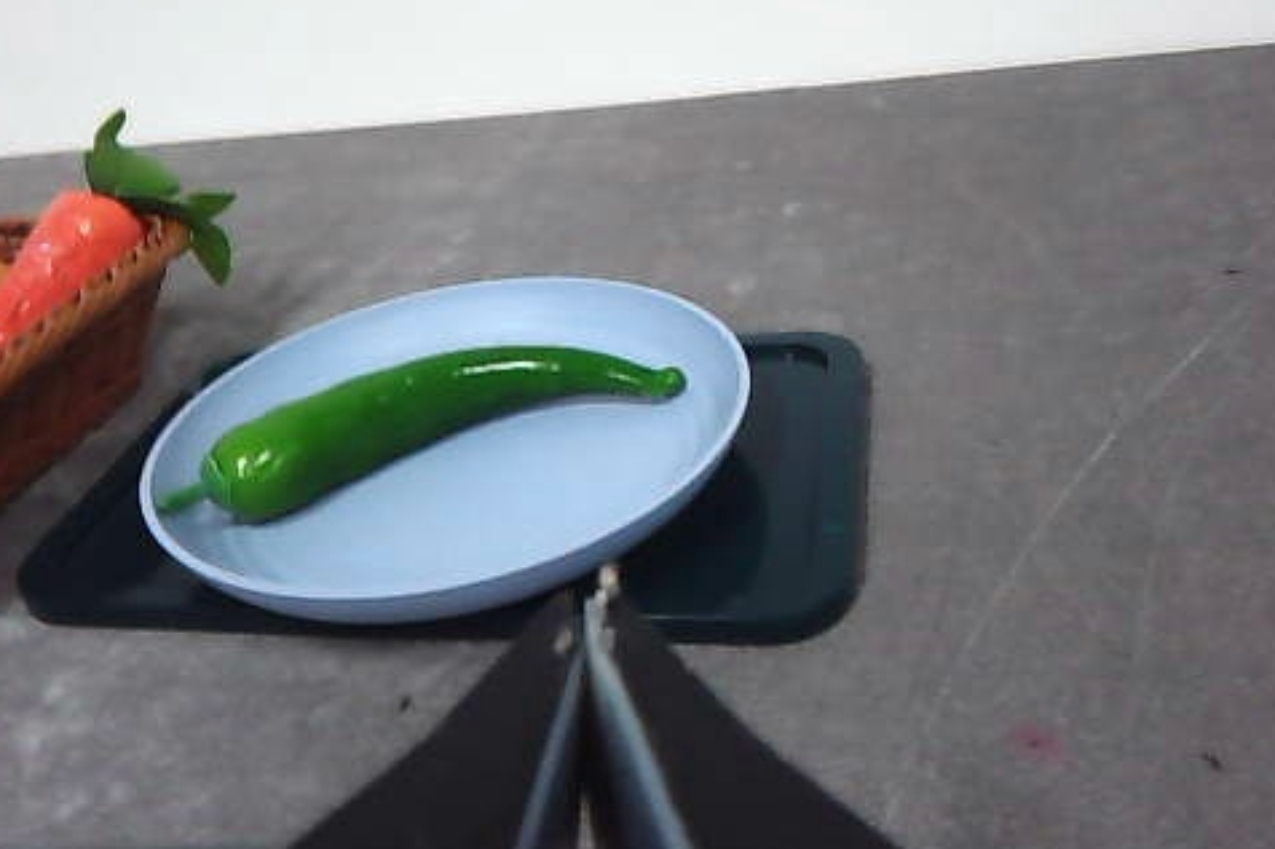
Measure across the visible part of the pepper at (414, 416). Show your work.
Actual span ≈ 15.5 cm
Endpoints: (167, 494), (609, 356)
Span in pixels = sqrt((609 - 167)^2 + (494 - 356)^2) = 463 px
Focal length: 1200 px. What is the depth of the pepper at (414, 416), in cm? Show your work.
Depth = focal length * actual span / span in pixels = 1200 * 15.5 / 463 = 40.2 cm
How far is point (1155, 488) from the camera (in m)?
0.353
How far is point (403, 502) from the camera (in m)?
0.397
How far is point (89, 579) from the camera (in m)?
0.389
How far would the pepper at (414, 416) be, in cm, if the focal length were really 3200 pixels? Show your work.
Depth = focal length * actual span / span in pixels = 3200 * 15.5 / 463 = 107.1 cm
